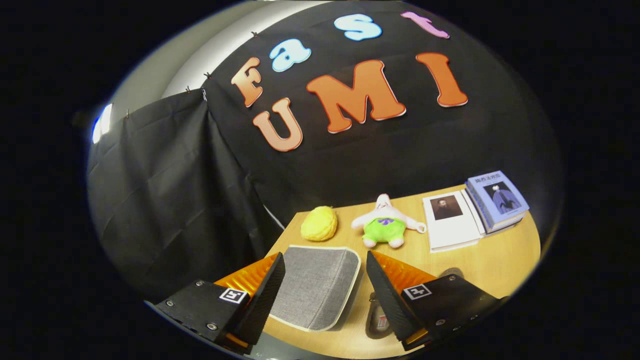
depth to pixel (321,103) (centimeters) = 65.4
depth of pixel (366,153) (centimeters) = 72.7
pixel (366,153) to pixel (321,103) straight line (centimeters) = 33.9
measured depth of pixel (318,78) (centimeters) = 58.1
